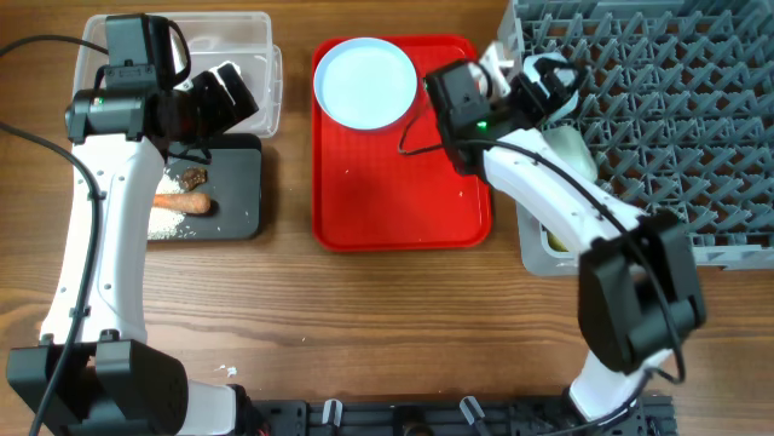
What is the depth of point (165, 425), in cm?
43.8
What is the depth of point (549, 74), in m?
0.688
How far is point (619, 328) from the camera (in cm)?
46.5
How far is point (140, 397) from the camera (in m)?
0.412
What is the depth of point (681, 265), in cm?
46.7
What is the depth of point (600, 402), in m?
0.626
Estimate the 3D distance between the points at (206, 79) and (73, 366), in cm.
35.0
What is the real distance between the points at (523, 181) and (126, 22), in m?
0.415
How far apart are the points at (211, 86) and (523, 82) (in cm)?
38.5
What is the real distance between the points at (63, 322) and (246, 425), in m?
0.357
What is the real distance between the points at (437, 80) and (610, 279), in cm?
33.1
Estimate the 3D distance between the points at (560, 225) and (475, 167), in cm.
14.9
